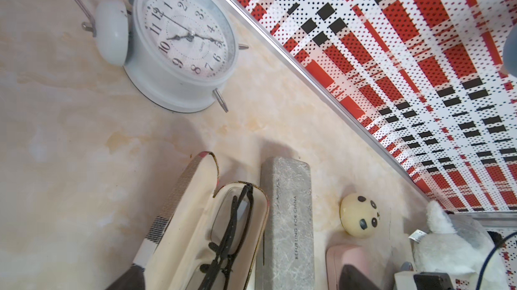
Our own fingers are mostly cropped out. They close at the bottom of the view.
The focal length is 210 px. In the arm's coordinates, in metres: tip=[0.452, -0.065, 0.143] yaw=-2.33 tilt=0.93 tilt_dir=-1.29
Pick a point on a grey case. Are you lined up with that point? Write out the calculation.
Grey case: pixel (284, 272)
Where the gripper would land if lowered straight down: (173, 254)
Error right in the image: about 0.120 m
Error up in the image: about -0.025 m
Image right, in the arm's axes = (cos(yaw), sin(yaw)) = (cos(-2.33), sin(-2.33)) = (-0.688, -0.725)
Image up, in the arm's axes = (-sin(yaw), cos(yaw)) = (0.725, -0.688)
Move = error right * image right + error up * image up = 0.120 * (-0.688, -0.725) + (-0.025) * (0.725, -0.688) = (-0.101, -0.070) m
Target = tip + move = (0.452, -0.065) + (-0.101, -0.070) = (0.351, -0.135) m
Distance to move = sqrt((-0.101)^2 + (-0.070)^2) = 0.123 m
Lined up (within 0.02 m)? 0.123 >= 0.02, so no
